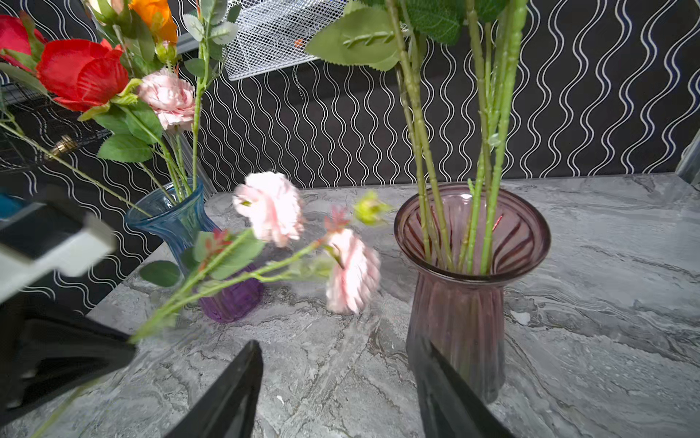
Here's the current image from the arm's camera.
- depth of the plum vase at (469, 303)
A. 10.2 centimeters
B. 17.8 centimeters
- B
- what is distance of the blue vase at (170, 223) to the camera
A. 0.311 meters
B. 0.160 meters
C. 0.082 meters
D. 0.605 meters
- A
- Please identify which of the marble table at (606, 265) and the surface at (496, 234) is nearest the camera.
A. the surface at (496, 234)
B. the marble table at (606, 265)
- A
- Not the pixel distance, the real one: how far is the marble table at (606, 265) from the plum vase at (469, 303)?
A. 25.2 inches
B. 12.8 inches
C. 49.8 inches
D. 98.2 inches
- B
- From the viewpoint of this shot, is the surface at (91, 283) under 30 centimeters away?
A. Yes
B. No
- B
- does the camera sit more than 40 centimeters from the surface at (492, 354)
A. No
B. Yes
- A
